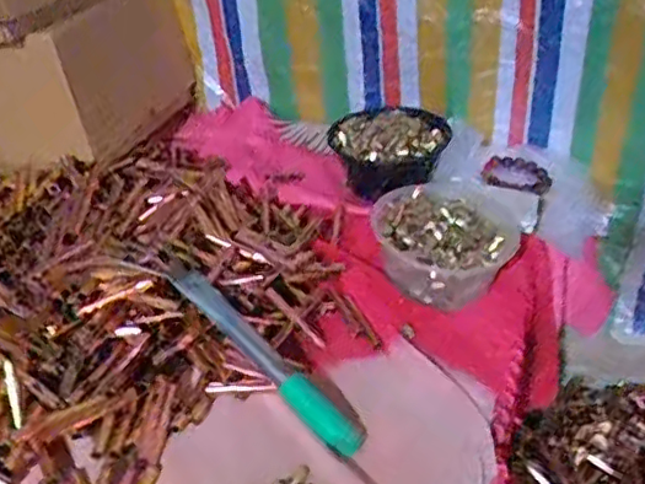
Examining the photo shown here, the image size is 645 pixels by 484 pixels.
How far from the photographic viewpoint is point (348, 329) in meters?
0.763

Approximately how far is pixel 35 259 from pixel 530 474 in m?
0.704

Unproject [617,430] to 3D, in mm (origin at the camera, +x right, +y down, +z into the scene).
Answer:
(458, 293, 1104)

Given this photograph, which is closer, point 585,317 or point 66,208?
point 66,208

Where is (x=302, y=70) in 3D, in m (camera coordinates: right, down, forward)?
(-0.029, -0.255, 1.073)

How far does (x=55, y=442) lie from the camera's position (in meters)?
0.637

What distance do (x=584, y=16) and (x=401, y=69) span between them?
0.897 feet

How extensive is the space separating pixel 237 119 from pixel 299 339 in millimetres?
529

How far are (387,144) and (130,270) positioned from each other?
0.378 metres

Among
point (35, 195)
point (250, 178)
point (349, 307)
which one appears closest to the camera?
point (349, 307)

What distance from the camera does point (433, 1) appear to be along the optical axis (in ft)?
3.140

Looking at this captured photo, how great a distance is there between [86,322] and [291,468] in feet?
0.801

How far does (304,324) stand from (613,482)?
1.927 feet

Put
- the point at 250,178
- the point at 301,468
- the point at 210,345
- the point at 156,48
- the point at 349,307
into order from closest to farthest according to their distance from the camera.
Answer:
the point at 301,468, the point at 210,345, the point at 349,307, the point at 250,178, the point at 156,48

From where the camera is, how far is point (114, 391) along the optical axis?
0.666 meters

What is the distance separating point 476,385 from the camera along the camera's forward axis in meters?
0.684

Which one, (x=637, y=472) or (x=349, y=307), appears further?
(x=637, y=472)

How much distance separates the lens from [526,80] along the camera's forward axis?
3.146 feet

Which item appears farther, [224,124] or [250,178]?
[224,124]

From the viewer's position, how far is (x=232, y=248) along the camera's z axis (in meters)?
0.791

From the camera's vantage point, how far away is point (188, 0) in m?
1.088

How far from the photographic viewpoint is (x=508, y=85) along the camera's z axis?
97.0cm

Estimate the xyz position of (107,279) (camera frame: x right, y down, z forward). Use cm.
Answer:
(-21.5, 3.8, 73.0)
